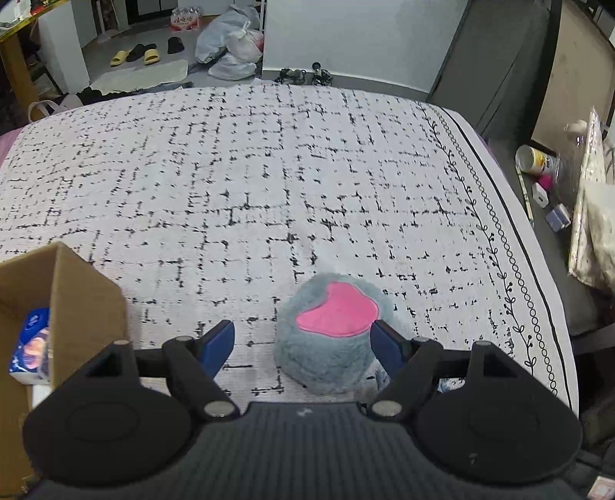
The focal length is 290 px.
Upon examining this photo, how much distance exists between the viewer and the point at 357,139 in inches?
14.59

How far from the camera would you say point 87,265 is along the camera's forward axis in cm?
15.0

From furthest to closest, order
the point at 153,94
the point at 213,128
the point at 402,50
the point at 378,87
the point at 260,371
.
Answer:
1. the point at 378,87
2. the point at 402,50
3. the point at 153,94
4. the point at 213,128
5. the point at 260,371

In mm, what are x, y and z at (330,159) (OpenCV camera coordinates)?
(34, -123, 345)

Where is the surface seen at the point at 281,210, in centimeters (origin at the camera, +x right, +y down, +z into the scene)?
(-2.2, -4.8, 29.6)

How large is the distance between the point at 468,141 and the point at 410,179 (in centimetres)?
18.4

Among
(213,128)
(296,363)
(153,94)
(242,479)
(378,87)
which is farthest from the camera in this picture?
(378,87)

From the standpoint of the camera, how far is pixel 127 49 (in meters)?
1.45

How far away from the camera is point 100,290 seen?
6.25 inches

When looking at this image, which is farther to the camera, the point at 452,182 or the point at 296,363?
the point at 452,182

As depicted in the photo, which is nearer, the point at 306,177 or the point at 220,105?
the point at 306,177

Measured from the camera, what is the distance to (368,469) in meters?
0.04

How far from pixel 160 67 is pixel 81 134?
1382 millimetres

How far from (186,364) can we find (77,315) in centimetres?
11.0

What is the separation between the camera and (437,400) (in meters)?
0.06

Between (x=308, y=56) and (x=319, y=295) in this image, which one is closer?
(x=319, y=295)

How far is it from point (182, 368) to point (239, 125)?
362 millimetres

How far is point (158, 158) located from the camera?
319 millimetres

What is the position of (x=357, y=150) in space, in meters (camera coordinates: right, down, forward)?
(0.072, -0.141, 0.360)

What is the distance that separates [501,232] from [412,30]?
1277mm

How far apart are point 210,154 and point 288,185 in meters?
0.11

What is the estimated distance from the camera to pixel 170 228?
270 millimetres

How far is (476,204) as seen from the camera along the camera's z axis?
341 millimetres
